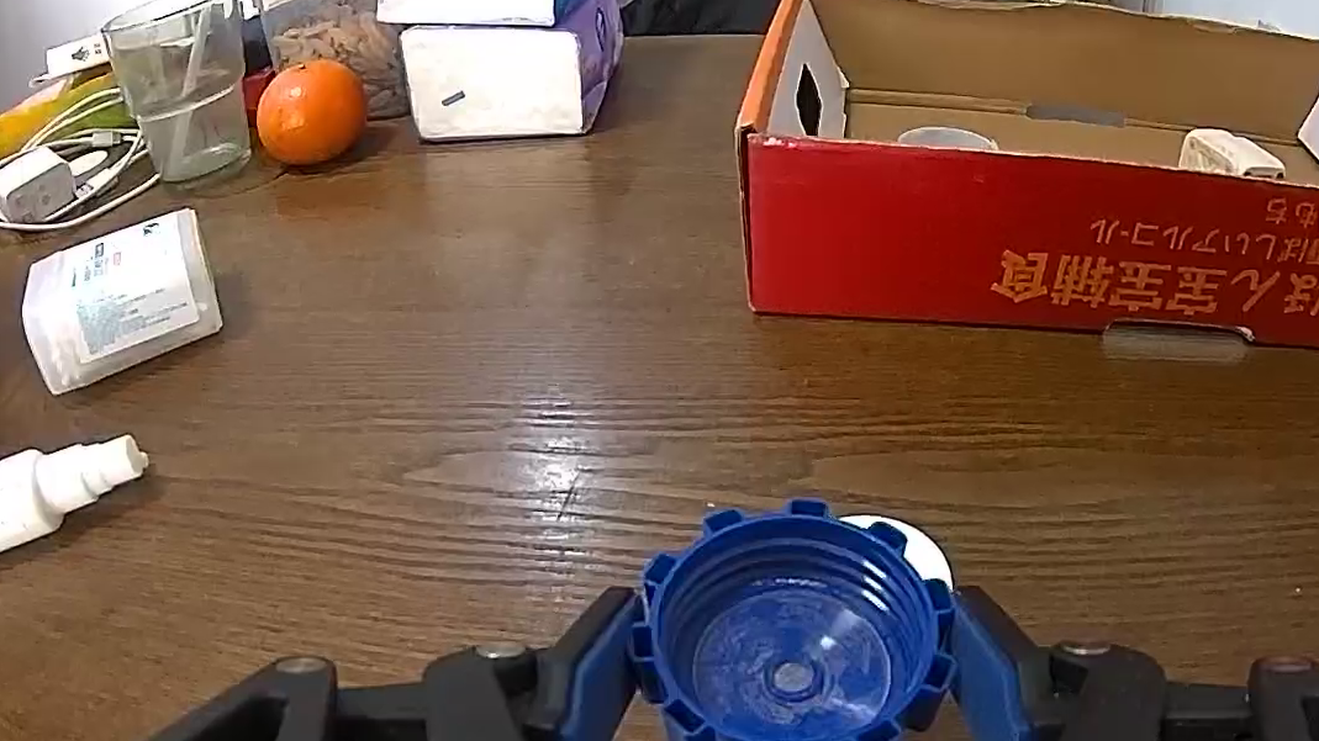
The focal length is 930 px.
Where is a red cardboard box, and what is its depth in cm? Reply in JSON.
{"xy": [1080, 225], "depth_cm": 29.7}
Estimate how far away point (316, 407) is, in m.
0.290
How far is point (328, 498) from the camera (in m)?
0.256
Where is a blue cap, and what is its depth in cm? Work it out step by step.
Pixel: (791, 641)
Endpoints: (638, 673), (951, 625)
Size in the image = √((951 - 638)² + (673 - 625)²) = 317 px
Actual size ≈ 4.7 cm
Distance = focal length · actual size / size in the image = 930 · 4.7 / 317 = 13.8 cm
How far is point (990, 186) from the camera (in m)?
0.290
